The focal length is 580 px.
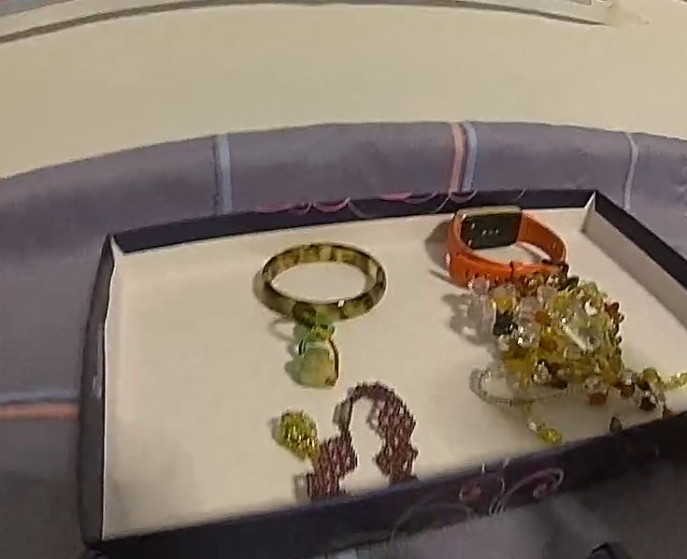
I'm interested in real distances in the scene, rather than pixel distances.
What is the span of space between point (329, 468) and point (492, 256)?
17.9cm

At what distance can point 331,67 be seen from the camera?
0.376m

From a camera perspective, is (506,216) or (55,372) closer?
(55,372)

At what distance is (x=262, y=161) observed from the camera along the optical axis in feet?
1.220

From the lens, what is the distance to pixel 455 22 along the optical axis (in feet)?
1.251

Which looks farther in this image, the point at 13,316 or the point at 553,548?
the point at 13,316

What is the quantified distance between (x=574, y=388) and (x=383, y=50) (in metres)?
0.264

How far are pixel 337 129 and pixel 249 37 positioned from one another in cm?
8.8

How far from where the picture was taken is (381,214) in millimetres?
321

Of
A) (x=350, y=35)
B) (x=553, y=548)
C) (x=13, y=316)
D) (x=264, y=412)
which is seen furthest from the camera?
(x=350, y=35)

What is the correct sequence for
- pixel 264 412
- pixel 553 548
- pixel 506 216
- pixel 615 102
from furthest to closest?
1. pixel 615 102
2. pixel 506 216
3. pixel 264 412
4. pixel 553 548

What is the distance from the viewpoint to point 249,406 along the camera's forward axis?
21.8 cm

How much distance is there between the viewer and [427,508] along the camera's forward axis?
0.527 feet

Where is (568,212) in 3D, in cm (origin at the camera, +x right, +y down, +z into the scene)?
(14.5, -4.8, 35.3)

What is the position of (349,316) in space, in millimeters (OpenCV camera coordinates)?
(3, 17, 265)

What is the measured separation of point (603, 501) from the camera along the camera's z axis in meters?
0.181

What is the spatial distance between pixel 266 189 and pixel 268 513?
0.266 m

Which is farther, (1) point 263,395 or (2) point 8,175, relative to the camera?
(2) point 8,175

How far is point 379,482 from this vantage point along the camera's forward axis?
0.614ft

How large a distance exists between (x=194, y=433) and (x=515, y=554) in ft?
0.407

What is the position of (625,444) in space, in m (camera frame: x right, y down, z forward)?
(0.099, 0.054, 0.177)

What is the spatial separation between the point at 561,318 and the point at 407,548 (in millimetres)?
136

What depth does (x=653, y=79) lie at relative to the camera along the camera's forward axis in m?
0.444
